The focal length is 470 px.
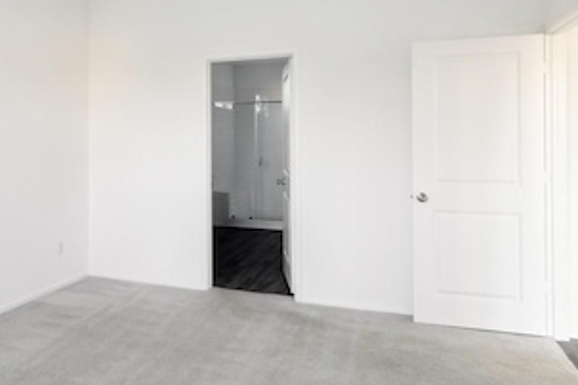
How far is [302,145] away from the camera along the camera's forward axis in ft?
13.1

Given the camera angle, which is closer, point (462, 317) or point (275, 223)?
point (462, 317)

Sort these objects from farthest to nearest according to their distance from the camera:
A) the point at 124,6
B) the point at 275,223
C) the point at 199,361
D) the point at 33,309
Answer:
1. the point at 275,223
2. the point at 124,6
3. the point at 33,309
4. the point at 199,361

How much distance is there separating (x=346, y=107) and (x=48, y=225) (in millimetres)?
2722

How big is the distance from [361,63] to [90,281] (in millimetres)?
3110

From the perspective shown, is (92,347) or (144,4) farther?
(144,4)

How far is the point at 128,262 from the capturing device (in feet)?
14.5

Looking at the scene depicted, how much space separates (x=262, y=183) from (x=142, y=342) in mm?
4539

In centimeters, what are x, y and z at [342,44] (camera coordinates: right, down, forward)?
(40, -121, 385)

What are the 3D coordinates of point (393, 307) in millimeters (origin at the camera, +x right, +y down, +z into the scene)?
(750, 859, 3986)

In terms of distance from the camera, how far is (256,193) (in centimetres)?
750

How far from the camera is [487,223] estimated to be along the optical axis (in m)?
3.64

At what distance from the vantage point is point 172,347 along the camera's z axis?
10.1 ft

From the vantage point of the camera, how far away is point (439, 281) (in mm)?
3741

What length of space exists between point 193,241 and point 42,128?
166 centimetres

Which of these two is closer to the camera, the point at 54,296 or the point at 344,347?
the point at 344,347

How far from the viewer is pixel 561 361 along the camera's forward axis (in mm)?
3284

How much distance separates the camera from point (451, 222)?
368cm

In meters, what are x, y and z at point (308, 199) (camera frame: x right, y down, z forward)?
(0.11, 0.03, 4.04)

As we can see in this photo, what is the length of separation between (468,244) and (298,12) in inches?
86.3

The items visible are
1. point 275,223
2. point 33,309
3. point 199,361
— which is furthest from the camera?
point 275,223

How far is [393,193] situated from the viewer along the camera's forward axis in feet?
12.8

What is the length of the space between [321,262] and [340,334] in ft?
2.38
